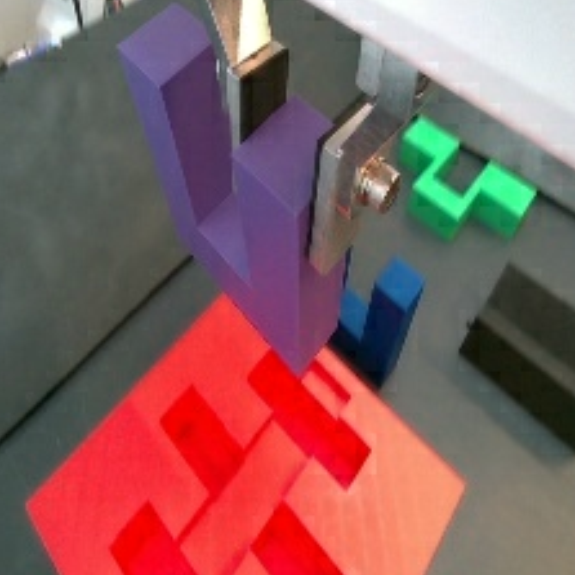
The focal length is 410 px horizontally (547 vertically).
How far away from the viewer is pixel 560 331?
409 millimetres

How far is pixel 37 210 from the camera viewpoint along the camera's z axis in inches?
14.47

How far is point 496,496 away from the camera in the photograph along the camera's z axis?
1.156ft

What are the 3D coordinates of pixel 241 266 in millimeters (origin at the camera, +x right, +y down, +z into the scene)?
(-24, -8, 209)

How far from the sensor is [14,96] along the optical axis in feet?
1.161

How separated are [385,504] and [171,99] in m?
0.248

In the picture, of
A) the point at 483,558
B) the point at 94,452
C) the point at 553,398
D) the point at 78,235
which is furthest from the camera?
the point at 78,235

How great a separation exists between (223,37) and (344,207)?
57 mm

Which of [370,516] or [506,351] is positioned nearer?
[370,516]

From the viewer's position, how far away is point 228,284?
0.742 feet

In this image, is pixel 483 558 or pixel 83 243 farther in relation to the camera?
pixel 83 243

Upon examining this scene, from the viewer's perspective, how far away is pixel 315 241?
13.9 centimetres

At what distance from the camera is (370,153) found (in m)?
0.115

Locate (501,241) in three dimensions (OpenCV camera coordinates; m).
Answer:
(0.256, -0.042, 0.495)

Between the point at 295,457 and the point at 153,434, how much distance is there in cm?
11.2

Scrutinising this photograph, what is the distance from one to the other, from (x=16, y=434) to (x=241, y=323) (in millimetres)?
225

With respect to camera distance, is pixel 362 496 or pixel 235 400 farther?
pixel 235 400

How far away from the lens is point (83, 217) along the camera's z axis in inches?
15.43

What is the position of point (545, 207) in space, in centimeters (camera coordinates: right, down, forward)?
(32.5, -7.6, 52.5)

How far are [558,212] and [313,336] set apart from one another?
1.534 feet

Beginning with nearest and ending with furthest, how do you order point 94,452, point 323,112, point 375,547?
1. point 375,547
2. point 94,452
3. point 323,112

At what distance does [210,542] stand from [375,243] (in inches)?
12.30

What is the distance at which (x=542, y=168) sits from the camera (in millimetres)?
528
